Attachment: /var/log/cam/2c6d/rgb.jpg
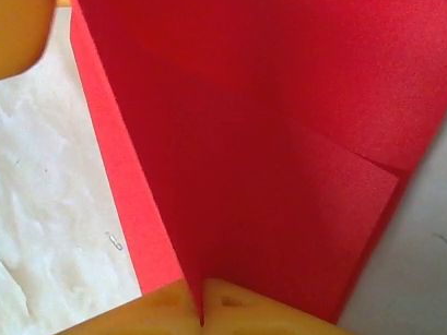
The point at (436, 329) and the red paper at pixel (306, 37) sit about 54 millimetres from each other.
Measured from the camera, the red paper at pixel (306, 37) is 76 millimetres away.
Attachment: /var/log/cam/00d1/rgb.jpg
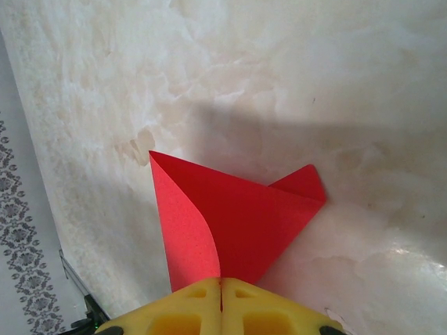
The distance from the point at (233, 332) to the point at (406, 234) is 64 millimetres.
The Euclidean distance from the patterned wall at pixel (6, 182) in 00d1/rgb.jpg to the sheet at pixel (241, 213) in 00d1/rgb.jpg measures 700 millimetres.
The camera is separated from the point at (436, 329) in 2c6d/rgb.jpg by 74 millimetres.
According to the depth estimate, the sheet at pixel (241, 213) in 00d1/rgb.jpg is 110 millimetres from the camera.
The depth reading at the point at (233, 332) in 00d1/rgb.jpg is 61 millimetres.
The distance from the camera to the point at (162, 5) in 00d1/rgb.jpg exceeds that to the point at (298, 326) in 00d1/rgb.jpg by 97 millimetres.
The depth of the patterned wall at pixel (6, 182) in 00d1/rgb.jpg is 634 millimetres.
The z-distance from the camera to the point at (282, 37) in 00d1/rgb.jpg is 111 millimetres.
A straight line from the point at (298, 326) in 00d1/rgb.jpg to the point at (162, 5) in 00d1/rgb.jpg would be 160 millimetres long.
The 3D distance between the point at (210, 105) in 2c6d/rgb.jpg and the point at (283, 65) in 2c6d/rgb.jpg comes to 17 millimetres.
